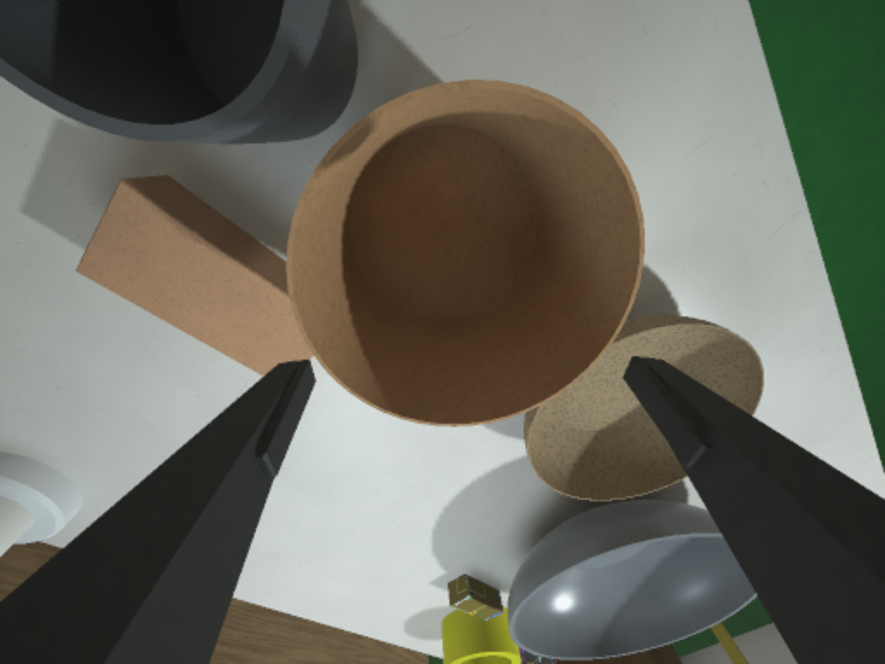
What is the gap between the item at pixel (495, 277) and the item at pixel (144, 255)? 2.0 cm.
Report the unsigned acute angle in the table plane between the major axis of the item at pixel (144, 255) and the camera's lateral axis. 44 deg.
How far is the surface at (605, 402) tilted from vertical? 90 deg.
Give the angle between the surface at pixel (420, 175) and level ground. 0 deg.
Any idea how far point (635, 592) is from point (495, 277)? 45.8 cm.
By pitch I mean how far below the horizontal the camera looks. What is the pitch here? 61 deg.
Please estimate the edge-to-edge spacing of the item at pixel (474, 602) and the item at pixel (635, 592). 3.8 cm.
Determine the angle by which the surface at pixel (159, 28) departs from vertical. 3 deg.
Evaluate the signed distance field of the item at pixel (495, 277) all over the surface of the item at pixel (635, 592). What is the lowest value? 21.0 cm.
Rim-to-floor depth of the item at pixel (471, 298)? 9.4 cm.
